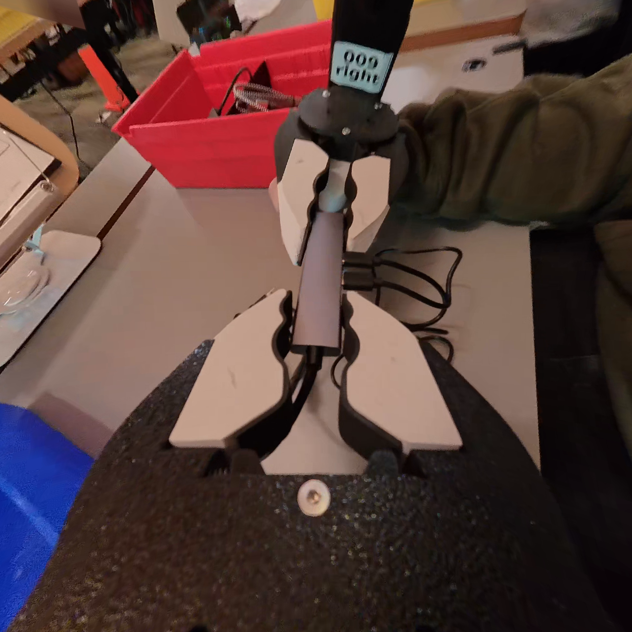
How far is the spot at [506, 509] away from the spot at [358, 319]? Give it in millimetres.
68 mm
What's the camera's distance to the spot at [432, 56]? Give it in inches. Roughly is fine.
18 in
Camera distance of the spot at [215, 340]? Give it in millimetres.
92 mm
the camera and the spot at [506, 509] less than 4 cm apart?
No
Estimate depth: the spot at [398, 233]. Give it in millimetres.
300 mm
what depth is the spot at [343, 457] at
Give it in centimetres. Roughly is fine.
21 cm
